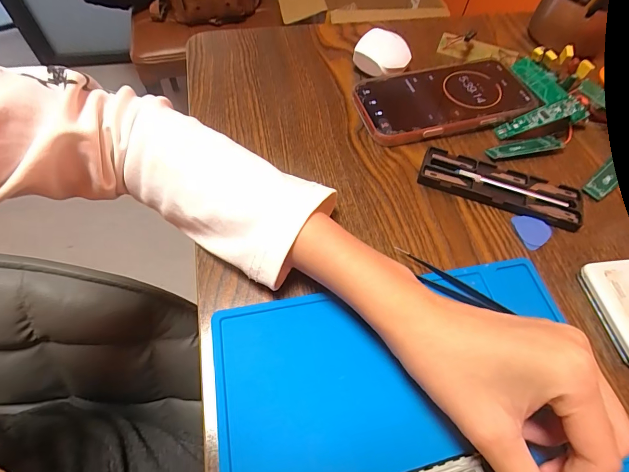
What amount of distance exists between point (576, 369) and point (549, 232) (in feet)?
0.52

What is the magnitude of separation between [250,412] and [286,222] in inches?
4.40

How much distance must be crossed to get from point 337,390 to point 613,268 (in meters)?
0.21

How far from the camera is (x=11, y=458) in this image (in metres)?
0.34

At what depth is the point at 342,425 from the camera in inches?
7.90

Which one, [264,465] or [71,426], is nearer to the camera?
[264,465]

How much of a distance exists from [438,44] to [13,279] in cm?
54.1

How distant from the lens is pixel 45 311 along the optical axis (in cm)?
39.5

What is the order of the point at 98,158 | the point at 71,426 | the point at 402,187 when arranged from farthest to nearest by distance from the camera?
1. the point at 71,426
2. the point at 402,187
3. the point at 98,158

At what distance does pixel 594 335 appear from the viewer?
23.5cm

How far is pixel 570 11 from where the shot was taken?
387 millimetres

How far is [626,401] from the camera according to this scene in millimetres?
217

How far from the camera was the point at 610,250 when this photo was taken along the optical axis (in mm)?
272

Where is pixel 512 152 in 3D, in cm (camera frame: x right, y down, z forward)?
(17.6, -7.4, 31.6)

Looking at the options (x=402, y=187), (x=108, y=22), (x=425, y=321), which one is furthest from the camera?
(x=108, y=22)

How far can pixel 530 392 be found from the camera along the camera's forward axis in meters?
0.16

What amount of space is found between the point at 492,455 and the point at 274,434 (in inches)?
4.33

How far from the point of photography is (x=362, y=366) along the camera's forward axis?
0.21 m

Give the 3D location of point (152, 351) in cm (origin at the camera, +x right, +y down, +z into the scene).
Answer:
(-19.7, 14.1, 43.4)

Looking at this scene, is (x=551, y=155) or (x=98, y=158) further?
(x=551, y=155)

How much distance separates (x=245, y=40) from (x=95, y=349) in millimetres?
394

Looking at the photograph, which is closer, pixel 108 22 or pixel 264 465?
pixel 264 465

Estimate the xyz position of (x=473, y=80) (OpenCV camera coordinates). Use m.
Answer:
(0.157, -0.154, 0.351)
